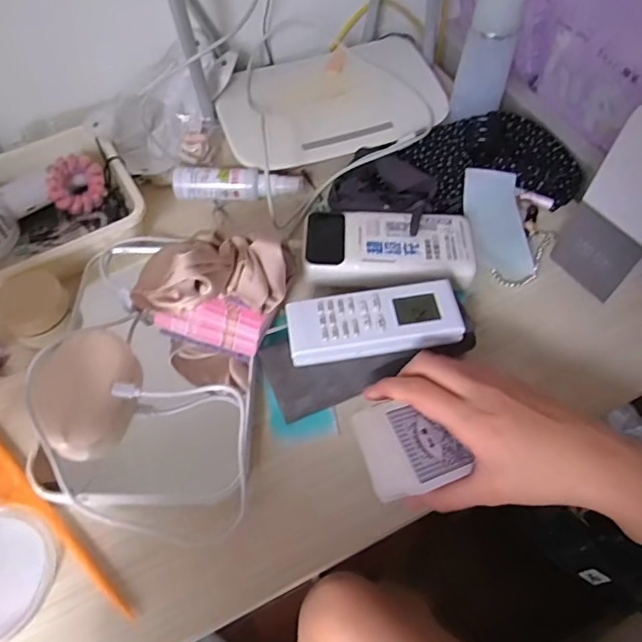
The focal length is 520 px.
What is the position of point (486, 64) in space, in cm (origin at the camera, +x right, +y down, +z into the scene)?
(15.4, -23.9, 48.7)

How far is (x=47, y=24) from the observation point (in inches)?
22.50

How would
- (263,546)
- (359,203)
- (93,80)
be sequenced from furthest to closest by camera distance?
(93,80), (359,203), (263,546)

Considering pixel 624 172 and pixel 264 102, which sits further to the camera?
pixel 264 102

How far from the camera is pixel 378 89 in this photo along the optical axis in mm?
548

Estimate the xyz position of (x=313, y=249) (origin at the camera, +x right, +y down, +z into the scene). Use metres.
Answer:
(-0.006, -0.059, 0.430)

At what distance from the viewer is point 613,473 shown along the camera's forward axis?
0.985 ft

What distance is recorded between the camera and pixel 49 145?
19.32 inches

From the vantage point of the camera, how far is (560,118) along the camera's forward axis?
0.56 meters

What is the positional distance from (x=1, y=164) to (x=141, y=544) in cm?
36.7

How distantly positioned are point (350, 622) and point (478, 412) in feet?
0.96

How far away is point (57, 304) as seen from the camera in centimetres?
41.0

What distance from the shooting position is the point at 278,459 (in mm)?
394

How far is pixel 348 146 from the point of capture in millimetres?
523

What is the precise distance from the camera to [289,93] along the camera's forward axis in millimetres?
542

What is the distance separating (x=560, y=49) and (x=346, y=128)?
226mm

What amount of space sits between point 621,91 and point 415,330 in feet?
1.03

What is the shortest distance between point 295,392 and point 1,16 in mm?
518

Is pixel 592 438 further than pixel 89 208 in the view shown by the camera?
No

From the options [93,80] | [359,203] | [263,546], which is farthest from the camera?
[93,80]

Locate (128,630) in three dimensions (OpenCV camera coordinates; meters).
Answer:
(-0.124, 0.200, 0.338)

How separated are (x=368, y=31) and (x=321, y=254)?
0.32 m

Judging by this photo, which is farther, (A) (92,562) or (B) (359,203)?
(B) (359,203)
